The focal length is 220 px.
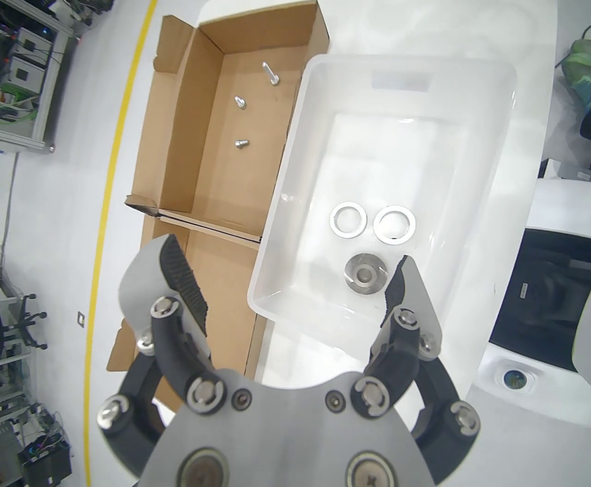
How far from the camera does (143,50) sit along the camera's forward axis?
5.034ft

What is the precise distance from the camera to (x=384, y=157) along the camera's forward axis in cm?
29.4

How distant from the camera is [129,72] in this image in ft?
5.208

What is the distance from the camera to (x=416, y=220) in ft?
0.918

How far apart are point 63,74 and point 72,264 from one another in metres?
1.958

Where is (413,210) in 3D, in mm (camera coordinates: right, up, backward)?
(162, 47, -281)

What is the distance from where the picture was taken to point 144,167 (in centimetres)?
53.2

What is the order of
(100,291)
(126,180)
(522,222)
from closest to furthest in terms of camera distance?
(522,222), (126,180), (100,291)

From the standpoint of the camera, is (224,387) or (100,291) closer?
(224,387)

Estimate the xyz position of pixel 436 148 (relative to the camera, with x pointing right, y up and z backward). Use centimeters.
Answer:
(18.7, 12.4, -27.0)

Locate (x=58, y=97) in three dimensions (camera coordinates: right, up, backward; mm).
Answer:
(-2347, 1521, -2014)

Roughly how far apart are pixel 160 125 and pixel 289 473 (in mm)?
653

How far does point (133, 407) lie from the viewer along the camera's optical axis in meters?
0.063

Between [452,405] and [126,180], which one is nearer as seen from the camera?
[452,405]

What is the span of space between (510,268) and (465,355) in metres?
0.118

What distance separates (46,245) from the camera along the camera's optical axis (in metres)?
2.100

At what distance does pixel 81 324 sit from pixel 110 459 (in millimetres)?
1284

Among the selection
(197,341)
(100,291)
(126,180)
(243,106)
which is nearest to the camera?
(197,341)

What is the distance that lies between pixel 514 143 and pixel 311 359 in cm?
38.6

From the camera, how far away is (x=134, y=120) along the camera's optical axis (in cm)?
156.4

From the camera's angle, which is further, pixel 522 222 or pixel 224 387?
pixel 522 222

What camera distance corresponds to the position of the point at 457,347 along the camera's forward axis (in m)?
0.263

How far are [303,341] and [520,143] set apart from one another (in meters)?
0.380
